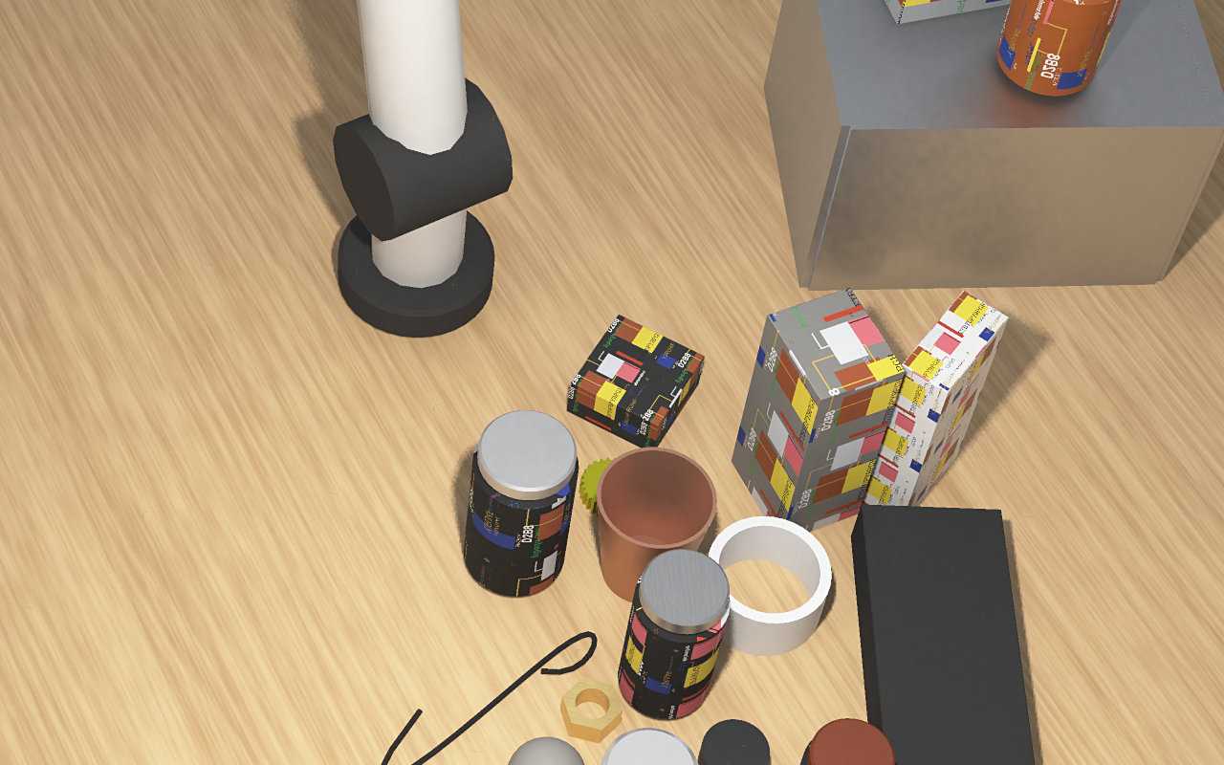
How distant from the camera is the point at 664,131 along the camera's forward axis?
2.186m

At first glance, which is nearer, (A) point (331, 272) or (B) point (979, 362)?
(B) point (979, 362)

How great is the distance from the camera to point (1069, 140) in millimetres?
1974

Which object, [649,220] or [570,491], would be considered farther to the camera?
[649,220]

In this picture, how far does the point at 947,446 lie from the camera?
1947 millimetres

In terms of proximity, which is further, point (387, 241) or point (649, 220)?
point (649, 220)

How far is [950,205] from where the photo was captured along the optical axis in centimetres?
202.5

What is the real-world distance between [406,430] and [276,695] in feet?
0.824

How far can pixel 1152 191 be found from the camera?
2.037 metres

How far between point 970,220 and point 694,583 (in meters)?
0.452

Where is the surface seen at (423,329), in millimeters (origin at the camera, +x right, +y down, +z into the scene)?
(-149, -42, 2018)

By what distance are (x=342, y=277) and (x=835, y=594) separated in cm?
46.3

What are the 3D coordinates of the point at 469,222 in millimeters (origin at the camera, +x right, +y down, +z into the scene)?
(-115, -129, 2060)

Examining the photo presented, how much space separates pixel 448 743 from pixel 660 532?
0.779ft

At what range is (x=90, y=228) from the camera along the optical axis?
206.2 centimetres

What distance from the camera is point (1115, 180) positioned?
6.629ft

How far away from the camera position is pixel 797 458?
186.7 cm
